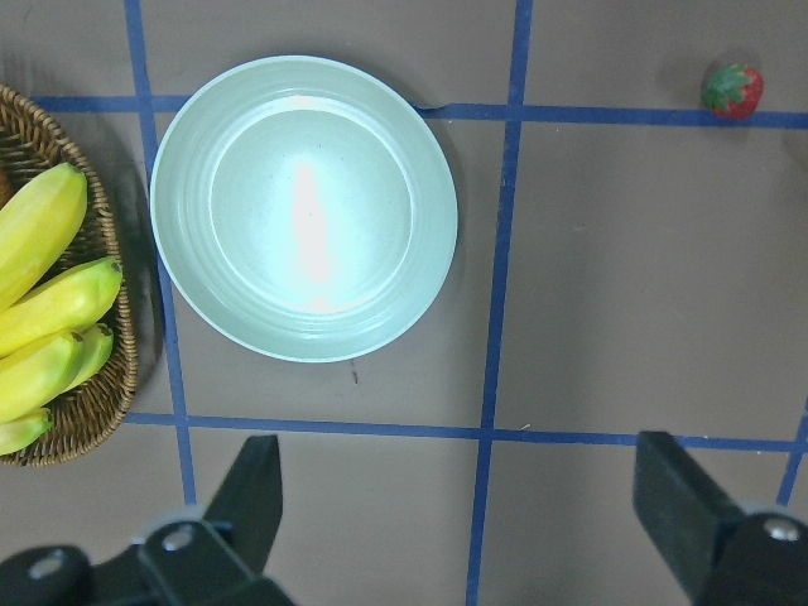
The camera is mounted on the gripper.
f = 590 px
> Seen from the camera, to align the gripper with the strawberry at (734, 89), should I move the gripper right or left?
right
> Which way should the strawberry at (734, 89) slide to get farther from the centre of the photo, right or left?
right
